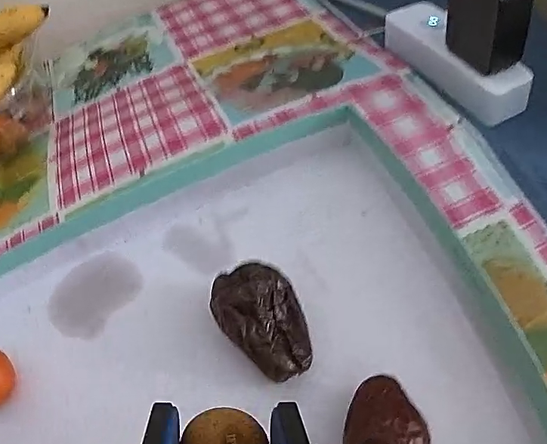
Question: Say how far the surface at <86, 351> is from the surface at <216, 143>. Give it in inches.
Answer: 5.9 inches

Question: From this vantage point, how far off is the surface at <424, 294>? Give it in inches.
Answer: 8.5 inches

Question: Would the surface at <123, 229> be more than 4 inches from the camera in this shot?
Answer: yes

Question: Camera-to-surface at <137, 163> range? Give it in inches.
Answer: 11.6 inches

Question: From this vantage point, how far off is the surface at <320, 37>? Give it in inches.
Answer: 14.5 inches

Question: Depth check: which is nearer the camera, the surface at <216, 143> or the surface at <86, 351>?
Answer: the surface at <86, 351>

Question: Find the distance between the surface at <447, 102> and the camera. Give it in inches.
Answer: 12.0 inches

